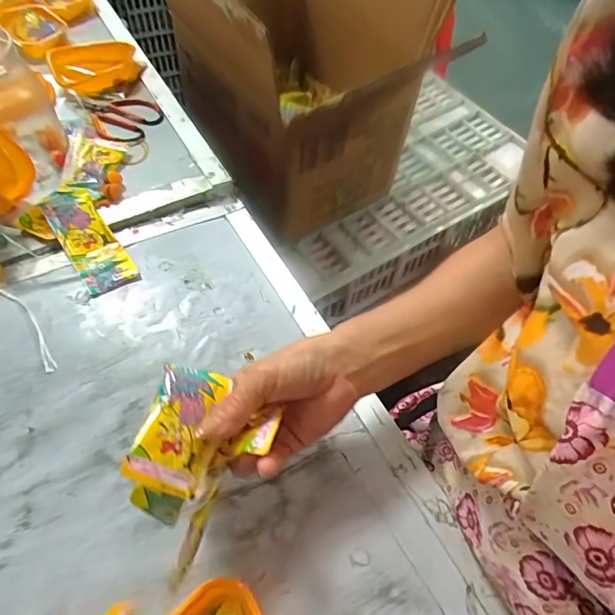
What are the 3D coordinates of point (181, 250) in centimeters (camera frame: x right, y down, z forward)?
(-13.0, -5.9, 49.7)

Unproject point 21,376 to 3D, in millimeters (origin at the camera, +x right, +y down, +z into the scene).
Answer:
(-244, 58, 409)

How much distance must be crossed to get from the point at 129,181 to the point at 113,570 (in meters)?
0.382

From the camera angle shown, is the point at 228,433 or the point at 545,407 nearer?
the point at 545,407

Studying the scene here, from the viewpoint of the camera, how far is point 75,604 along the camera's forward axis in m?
0.333

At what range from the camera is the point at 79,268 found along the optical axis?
0.469m

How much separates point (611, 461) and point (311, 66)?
843 mm

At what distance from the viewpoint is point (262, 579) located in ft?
1.137

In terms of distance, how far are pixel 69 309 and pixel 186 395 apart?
0.201 metres

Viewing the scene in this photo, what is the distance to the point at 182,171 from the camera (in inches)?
21.50

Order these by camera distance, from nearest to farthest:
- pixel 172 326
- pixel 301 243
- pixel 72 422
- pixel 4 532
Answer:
pixel 4 532
pixel 72 422
pixel 172 326
pixel 301 243

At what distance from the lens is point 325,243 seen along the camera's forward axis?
2.690 feet

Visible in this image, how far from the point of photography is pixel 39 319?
43.7 centimetres

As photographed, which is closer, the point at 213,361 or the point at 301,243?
the point at 213,361

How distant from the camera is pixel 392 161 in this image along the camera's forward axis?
31.55 inches

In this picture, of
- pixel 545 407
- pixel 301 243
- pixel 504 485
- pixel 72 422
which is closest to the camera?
pixel 545 407

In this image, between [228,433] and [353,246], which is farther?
[353,246]

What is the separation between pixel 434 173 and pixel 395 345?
646 millimetres

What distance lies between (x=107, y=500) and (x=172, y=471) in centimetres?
11.5

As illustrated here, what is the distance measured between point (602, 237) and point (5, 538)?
0.425m

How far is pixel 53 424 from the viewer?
15.38 inches

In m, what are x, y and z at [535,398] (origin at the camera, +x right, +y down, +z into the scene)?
(0.122, 0.049, 0.256)

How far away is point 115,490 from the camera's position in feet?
1.208
